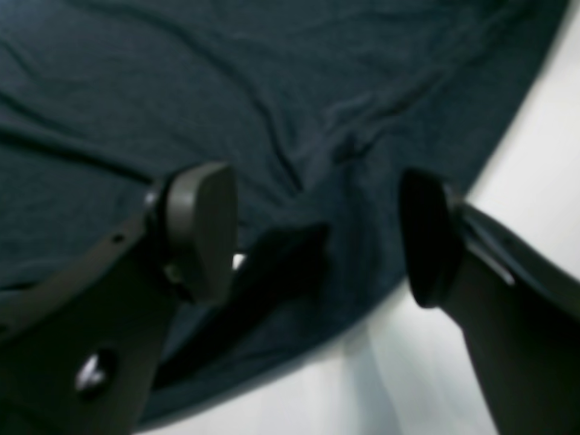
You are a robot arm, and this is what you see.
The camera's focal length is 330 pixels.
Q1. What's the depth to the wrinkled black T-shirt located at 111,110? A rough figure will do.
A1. 21 cm.

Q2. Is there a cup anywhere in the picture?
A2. No, there is no cup in view.

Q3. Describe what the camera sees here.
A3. A dark, wrinkled piece of fabric is spread over a pale, smooth surface. Two dark gripper fingers reach in from the lower left and lower right, with part of the fabric between them.

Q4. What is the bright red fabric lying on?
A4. The fabric is dark, not bright red; it lies on a pale surface.

